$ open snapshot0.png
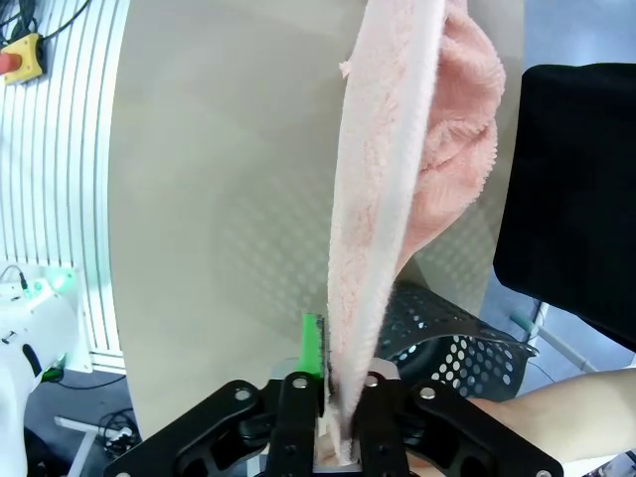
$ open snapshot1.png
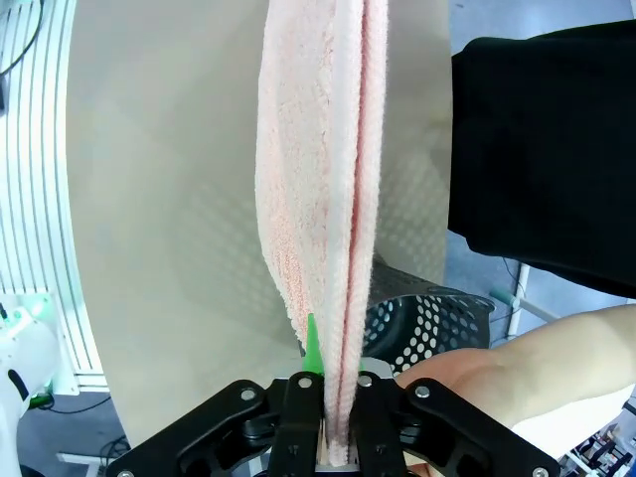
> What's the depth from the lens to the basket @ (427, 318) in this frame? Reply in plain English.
The basket @ (427, 318) is at a depth of 55.0 cm.
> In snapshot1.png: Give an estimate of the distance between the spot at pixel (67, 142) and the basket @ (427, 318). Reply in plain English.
The spot at pixel (67, 142) and the basket @ (427, 318) are 61.2 cm apart.
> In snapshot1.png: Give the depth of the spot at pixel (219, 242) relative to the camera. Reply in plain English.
The spot at pixel (219, 242) has a depth from the camera of 50.1 cm.
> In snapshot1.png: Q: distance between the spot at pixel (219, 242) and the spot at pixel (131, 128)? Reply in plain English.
A straight line from the spot at pixel (219, 242) to the spot at pixel (131, 128) would be 20.7 cm long.
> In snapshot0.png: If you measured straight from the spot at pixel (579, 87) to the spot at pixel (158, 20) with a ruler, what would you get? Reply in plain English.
The distance separating the spot at pixel (579, 87) and the spot at pixel (158, 20) is roughly 60.3 cm.
